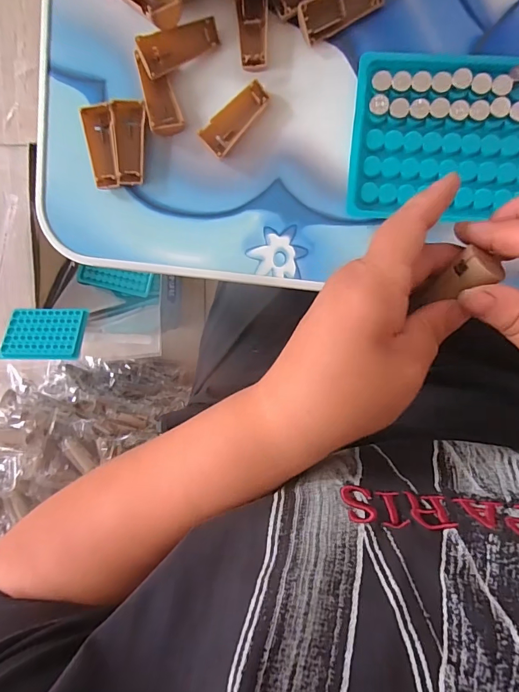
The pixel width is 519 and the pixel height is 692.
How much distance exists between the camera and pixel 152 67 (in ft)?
0.829

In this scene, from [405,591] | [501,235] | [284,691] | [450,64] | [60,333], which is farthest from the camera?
[60,333]

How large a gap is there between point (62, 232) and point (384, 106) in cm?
22.5

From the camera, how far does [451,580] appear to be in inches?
5.84

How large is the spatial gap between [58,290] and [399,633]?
0.718 meters

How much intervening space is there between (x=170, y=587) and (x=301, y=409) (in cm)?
9.1

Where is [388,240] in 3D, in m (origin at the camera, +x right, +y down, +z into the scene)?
(0.059, -0.048, 0.181)

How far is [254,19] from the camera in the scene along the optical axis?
24.4 centimetres

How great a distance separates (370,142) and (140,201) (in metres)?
0.154

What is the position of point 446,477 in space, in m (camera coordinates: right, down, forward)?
(0.094, 0.067, 0.201)

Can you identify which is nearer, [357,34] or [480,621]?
[480,621]

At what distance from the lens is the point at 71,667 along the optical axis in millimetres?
146

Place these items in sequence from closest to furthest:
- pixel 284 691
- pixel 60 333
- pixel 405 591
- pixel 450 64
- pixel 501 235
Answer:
pixel 284 691
pixel 405 591
pixel 501 235
pixel 450 64
pixel 60 333

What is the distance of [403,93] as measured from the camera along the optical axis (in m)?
0.239

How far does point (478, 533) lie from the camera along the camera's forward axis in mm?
162

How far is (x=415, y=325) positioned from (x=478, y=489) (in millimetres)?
86

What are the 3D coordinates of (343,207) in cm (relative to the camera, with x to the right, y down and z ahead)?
(5.3, -8.8, 25.2)

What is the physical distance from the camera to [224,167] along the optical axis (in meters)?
0.260

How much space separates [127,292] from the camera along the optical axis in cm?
75.3

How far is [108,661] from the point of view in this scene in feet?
0.483

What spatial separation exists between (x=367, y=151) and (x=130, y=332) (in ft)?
1.777

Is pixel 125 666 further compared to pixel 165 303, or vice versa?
pixel 165 303

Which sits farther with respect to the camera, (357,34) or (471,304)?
(357,34)
